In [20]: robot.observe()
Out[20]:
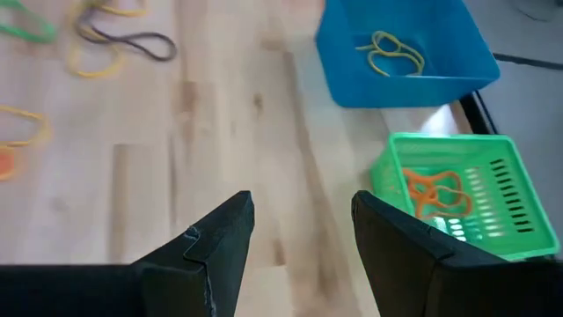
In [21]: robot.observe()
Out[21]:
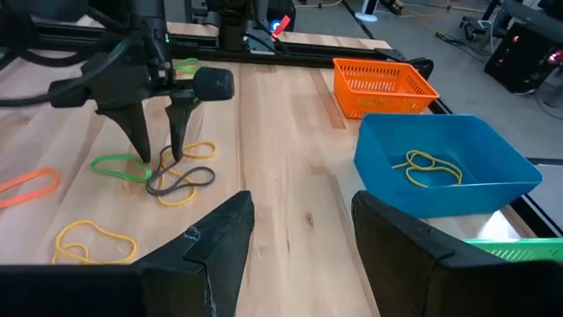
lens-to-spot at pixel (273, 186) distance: 344 millimetres.
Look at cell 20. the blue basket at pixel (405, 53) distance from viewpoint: 374 millimetres.
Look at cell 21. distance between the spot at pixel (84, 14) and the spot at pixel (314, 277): 300 millimetres.
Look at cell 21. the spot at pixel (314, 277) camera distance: 269 millimetres.
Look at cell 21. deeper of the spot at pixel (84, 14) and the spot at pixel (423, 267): The spot at pixel (84, 14).
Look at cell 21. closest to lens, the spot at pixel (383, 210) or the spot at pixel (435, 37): The spot at pixel (383, 210).
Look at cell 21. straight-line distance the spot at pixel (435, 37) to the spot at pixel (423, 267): 4255 millimetres.
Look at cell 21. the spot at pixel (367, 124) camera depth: 370 millimetres.
